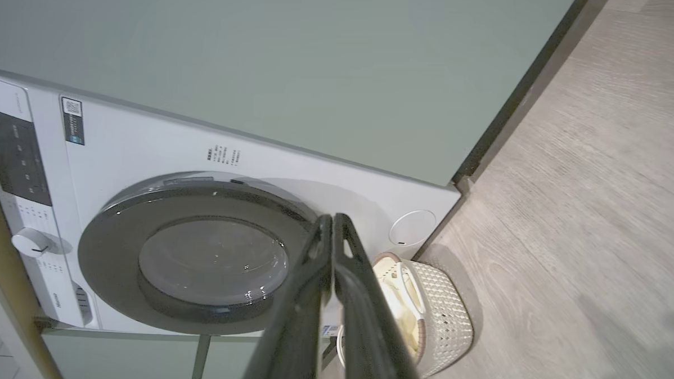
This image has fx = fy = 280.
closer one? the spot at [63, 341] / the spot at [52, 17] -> The spot at [52, 17]
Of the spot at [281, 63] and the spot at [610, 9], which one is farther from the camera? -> The spot at [610, 9]
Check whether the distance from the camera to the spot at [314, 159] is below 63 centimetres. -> Yes
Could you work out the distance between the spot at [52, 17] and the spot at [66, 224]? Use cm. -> 32.5 centimetres
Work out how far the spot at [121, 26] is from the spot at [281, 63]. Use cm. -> 18.4 centimetres
